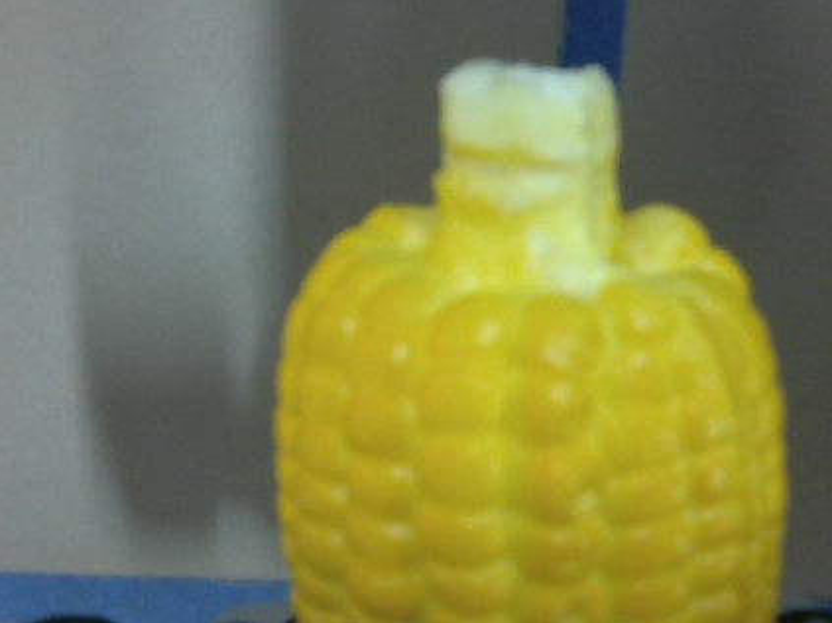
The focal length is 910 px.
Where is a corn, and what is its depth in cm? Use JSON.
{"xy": [528, 472], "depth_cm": 9.0}
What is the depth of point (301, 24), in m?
0.141
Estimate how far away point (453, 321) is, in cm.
9.4
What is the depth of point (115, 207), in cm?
14.6
